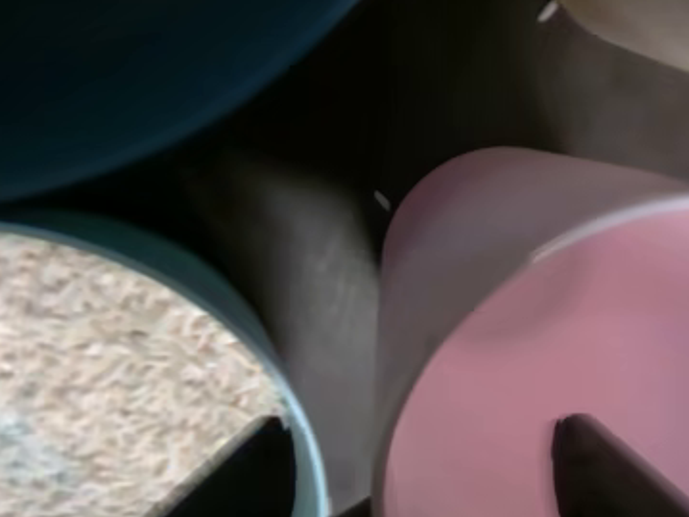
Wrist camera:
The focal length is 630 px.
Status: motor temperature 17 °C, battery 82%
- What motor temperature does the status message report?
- The status message reports a motor temperature of 17 °C.
- what is distance of the surface at (x=492, y=41) to the camera
- 14.0cm
- Out of the surface at (x=296, y=22) and the light blue bowl at (x=87, y=371), which one is the farther away?
- the light blue bowl at (x=87, y=371)
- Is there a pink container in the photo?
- Yes, there is a pink container on the right side of the photo.
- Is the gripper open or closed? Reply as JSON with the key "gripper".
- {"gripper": "open"}
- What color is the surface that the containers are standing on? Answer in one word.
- Gray
- How far off is the surface at (x=256, y=10) from the light blue bowl at (x=87, y=371)?
- 9.4cm
